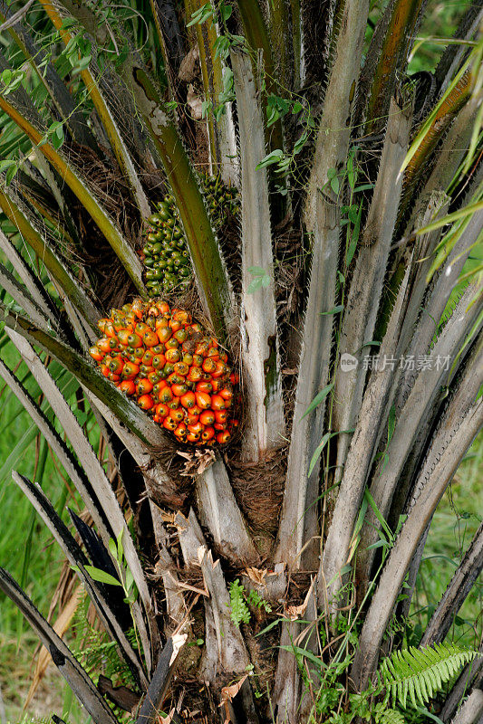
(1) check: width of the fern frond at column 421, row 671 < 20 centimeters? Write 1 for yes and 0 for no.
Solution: 1
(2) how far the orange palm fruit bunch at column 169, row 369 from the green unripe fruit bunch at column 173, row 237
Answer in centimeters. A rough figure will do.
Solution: 32 centimeters
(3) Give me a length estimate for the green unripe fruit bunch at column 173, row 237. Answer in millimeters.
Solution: 291 millimeters
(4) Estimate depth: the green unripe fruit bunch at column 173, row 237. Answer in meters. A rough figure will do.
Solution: 1.92 meters
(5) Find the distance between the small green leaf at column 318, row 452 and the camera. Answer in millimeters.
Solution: 1745 millimeters
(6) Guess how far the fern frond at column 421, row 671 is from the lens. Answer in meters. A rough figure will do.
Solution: 1.70 meters
